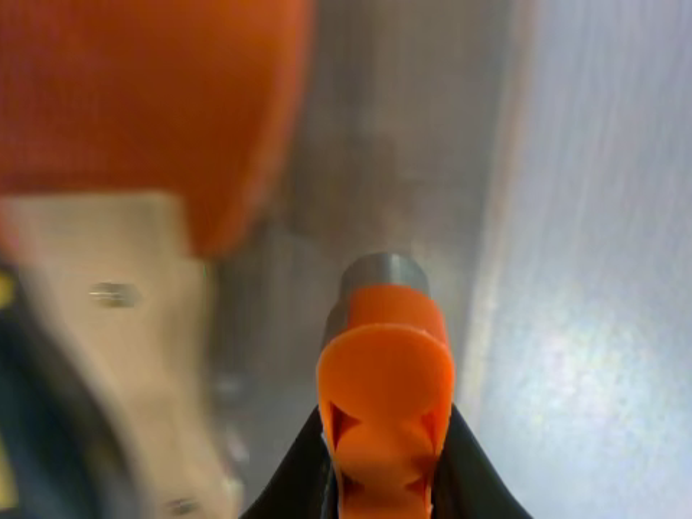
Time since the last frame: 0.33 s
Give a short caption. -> An orange-tipped gripper over a greyish surface, with a blurry orange and beige object to the left.
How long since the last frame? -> 0.33 s
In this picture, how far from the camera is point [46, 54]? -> 9.9 cm
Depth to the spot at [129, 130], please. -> 10.6 cm
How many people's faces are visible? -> None
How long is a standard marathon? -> A standard marathon is about 42.2 kilometres long.
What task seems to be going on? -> A gripper seems to be working close to a surface, but the exact task isn't clear.
